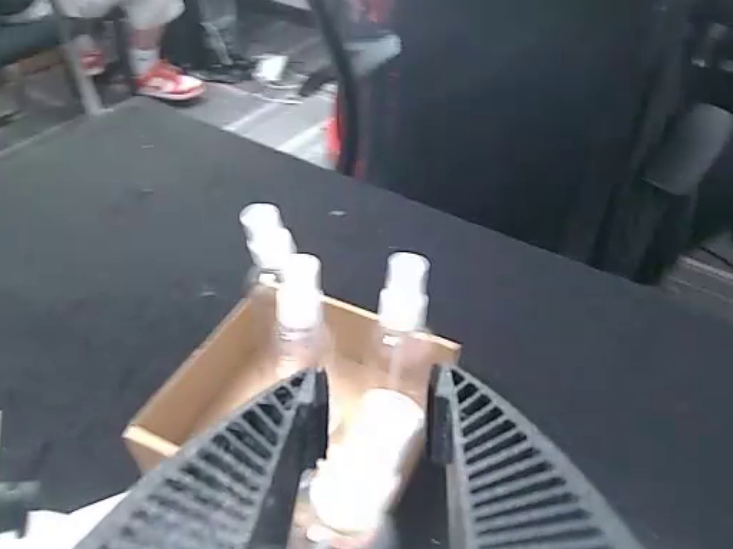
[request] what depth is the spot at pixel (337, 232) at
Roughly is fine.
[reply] 0.58 metres
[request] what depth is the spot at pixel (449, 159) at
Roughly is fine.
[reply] 0.79 metres
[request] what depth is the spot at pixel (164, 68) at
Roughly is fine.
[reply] 2.27 metres
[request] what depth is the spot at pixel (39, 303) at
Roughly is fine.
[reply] 0.53 metres
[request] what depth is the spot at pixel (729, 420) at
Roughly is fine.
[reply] 0.43 metres
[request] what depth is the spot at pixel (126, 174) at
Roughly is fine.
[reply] 0.65 metres
